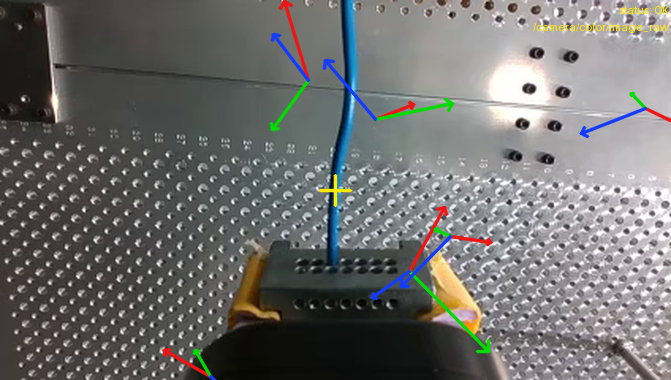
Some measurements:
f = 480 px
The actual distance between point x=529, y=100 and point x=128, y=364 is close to 48.1 centimetres.
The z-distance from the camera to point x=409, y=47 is 41.2 centimetres.
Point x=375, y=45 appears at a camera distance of 41.1 centimetres.
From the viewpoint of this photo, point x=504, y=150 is 44.0 centimetres away.
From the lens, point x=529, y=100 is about 42.6 centimetres away.
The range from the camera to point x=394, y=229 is 46.3 centimetres.
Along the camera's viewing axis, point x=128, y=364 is 51.0 centimetres out.
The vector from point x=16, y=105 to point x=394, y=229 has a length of 35.9 centimetres.
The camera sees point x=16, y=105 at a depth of 42.1 centimetres.
